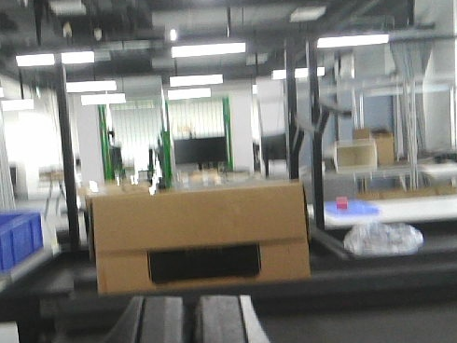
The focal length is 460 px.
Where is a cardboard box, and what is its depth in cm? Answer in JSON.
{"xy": [144, 230], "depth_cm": 97.9}
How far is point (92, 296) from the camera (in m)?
0.96
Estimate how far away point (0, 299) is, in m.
1.34
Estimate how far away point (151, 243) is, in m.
0.98
